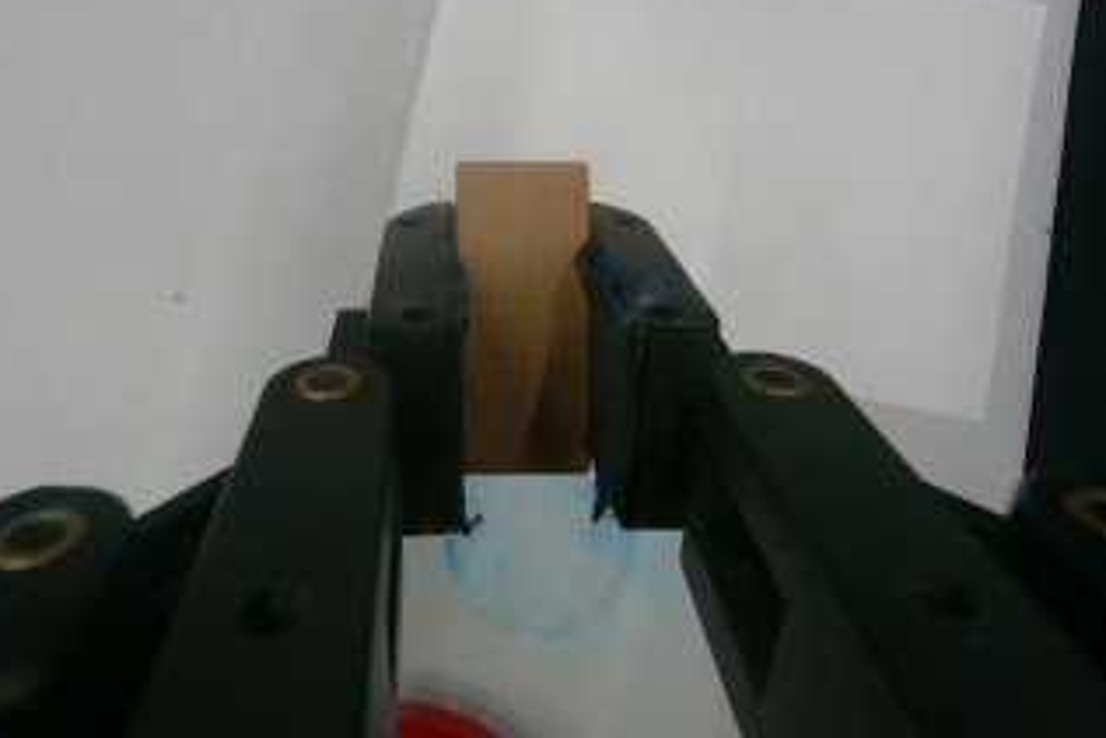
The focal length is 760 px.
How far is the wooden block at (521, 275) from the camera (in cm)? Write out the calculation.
Actual size ≈ 3.8 cm
Endpoints: (521, 162), (521, 470)
Apparent size = 470 − 162 = 308 px
Distance from the camera = focal length × actual size / apparent size = 760 × 3.8 / 308 = 9.4 cm
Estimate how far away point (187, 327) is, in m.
0.20
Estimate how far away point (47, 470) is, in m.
0.20
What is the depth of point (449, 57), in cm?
20.5
